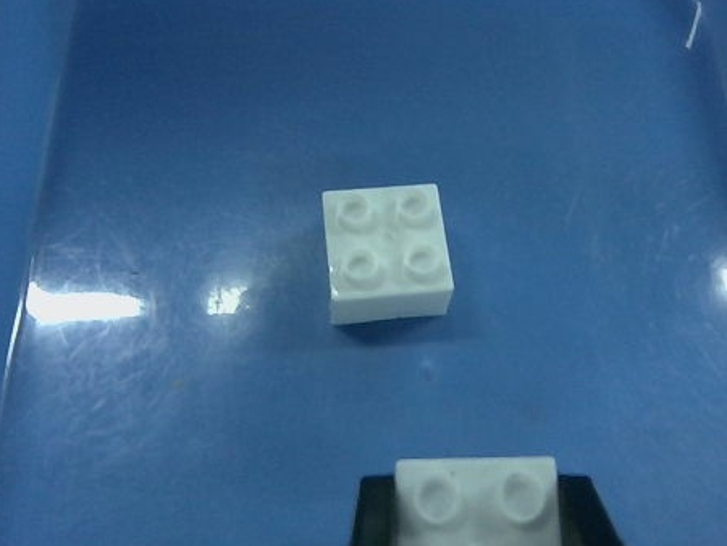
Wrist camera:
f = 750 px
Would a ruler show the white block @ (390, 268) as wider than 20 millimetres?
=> yes
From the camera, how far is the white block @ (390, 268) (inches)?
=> About 7.7 inches.
